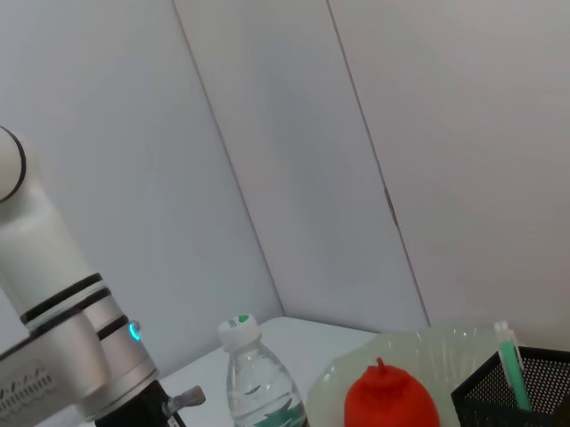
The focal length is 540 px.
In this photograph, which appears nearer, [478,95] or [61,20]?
[478,95]

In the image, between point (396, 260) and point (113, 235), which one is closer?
point (396, 260)

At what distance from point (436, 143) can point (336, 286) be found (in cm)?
34.1

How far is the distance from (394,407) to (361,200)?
292 millimetres

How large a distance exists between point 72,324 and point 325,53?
43.6 cm

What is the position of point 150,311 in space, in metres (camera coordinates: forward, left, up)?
(0.908, 0.235, -0.163)

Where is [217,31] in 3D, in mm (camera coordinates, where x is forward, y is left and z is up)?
(867, 117, 293)

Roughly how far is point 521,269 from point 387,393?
182 mm

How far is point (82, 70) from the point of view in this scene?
86.4 centimetres

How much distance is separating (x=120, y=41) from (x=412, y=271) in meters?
0.606

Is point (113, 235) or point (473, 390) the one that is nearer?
point (473, 390)

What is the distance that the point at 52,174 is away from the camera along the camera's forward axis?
0.833 m

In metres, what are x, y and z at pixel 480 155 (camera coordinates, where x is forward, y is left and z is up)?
(0.529, -0.184, 0.058)

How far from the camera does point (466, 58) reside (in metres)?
0.505

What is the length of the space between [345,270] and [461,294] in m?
0.216

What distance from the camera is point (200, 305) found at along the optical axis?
0.954 m

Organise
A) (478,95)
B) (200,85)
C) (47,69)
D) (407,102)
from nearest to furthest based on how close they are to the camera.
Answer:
(478,95)
(407,102)
(47,69)
(200,85)

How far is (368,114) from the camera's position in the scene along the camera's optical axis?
0.640 metres

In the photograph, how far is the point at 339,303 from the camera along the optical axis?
0.848m

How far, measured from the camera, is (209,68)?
36.66 inches

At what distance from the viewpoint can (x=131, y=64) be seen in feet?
2.975

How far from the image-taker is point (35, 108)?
2.705 feet

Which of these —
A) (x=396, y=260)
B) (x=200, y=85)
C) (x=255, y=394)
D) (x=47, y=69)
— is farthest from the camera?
(x=200, y=85)
